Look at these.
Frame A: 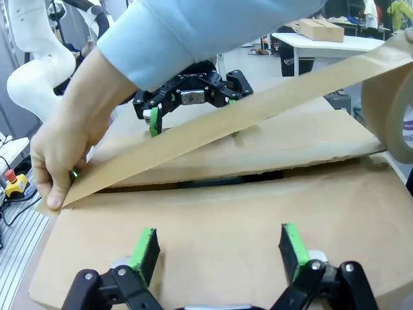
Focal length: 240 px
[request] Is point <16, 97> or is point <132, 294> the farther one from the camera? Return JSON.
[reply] {"answer": "point <16, 97>"}
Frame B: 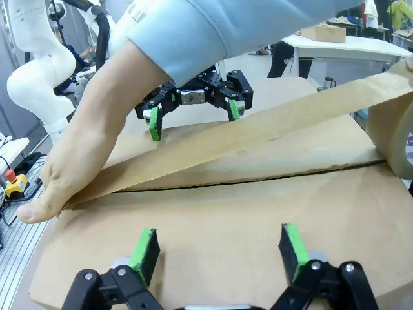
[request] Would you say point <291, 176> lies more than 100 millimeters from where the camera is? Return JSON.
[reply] {"answer": true}
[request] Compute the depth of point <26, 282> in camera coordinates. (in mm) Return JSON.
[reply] {"answer_mm": 274}
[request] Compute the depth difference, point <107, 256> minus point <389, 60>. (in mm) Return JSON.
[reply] {"answer_mm": -654}
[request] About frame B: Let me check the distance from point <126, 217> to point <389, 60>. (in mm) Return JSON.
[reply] {"answer_mm": 1287}
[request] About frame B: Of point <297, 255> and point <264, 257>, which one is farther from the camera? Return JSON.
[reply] {"answer": "point <264, 257>"}
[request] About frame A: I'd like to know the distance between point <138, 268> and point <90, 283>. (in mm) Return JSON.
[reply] {"answer_mm": 24}
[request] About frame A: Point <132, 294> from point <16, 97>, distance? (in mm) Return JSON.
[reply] {"answer_mm": 683}
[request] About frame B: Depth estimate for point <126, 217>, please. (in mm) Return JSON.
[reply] {"answer_mm": 232}
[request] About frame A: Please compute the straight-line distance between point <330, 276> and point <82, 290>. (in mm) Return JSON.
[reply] {"answer_mm": 112}
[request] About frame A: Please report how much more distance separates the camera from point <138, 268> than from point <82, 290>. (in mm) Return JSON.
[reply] {"answer_mm": 21}
